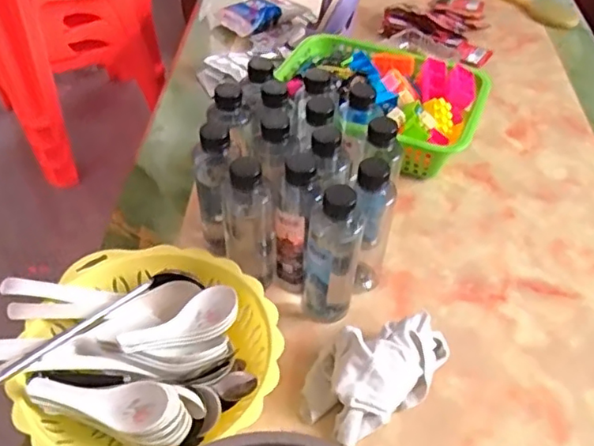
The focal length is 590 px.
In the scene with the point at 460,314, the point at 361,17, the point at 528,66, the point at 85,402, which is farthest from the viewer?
the point at 361,17

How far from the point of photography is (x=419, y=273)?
28.36 inches

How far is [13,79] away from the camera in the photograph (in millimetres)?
1356

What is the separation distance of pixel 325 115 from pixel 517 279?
12.05 inches

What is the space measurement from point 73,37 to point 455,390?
1.150 m

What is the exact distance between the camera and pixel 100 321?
590mm

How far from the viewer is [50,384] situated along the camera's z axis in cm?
52.7

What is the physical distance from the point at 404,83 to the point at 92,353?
1.866 feet

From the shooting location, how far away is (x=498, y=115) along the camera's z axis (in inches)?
37.36

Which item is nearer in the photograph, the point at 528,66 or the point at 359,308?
the point at 359,308

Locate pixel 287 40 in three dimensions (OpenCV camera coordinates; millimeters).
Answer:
(-17, -337, 1093)

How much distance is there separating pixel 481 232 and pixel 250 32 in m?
0.592

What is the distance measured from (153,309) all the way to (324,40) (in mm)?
554

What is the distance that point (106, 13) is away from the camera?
1336 millimetres

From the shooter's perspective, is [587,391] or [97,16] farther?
[97,16]

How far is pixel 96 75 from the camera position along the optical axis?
2005mm

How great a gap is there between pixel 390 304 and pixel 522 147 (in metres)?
0.374

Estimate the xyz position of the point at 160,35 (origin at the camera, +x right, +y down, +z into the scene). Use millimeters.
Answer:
(-451, -621, 1955)

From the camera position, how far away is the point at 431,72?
34.11 inches

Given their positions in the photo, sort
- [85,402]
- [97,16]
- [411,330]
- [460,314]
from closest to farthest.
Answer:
[85,402] → [411,330] → [460,314] → [97,16]

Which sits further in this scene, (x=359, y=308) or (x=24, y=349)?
(x=359, y=308)

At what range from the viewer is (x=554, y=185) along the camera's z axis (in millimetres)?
838

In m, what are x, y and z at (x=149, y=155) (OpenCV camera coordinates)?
(-0.211, -0.097, 0.846)
